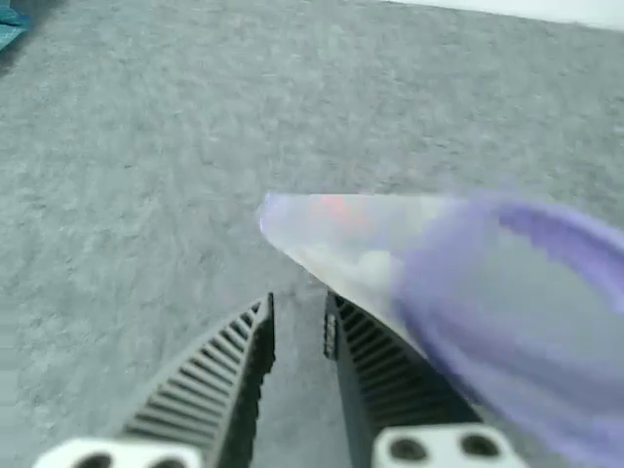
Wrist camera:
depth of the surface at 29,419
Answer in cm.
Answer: It's 25.5 cm away.
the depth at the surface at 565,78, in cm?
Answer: Estimated at 39.9 cm.
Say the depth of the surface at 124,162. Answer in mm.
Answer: Estimated at 338 mm.
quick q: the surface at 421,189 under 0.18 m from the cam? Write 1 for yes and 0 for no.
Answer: 0
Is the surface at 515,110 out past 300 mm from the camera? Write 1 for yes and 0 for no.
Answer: 1
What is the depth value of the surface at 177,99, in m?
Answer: I'd say 0.369 m.
